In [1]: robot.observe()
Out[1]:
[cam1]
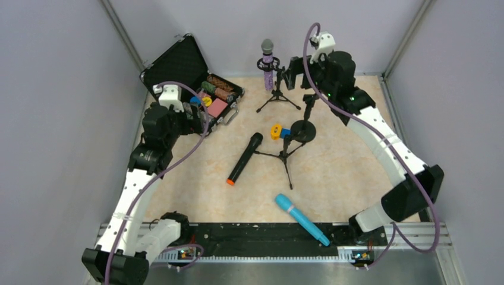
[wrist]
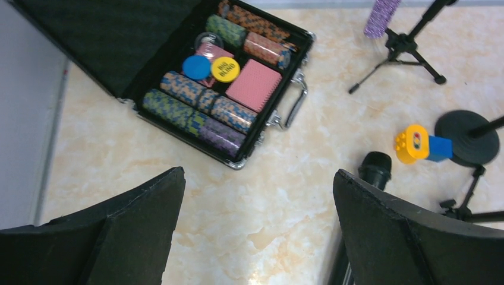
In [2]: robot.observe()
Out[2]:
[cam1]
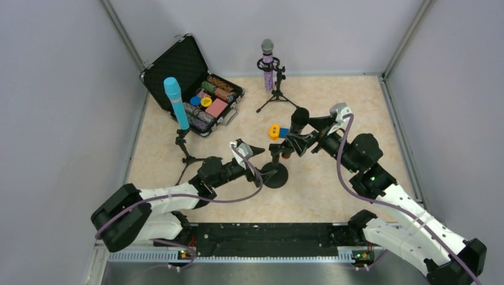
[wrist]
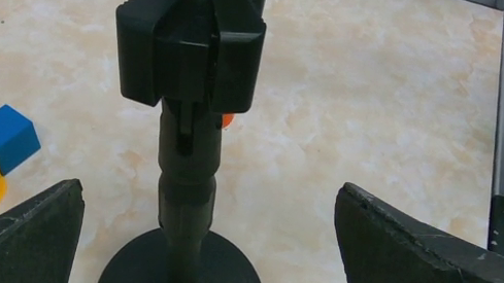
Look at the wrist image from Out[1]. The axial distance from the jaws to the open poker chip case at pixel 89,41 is 9.3 inches.
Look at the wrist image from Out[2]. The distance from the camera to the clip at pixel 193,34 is 4.5 inches.
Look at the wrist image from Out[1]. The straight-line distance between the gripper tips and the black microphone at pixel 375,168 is 11.8 inches.
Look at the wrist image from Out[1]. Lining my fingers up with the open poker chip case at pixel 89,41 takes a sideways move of 8.7 inches to the left.
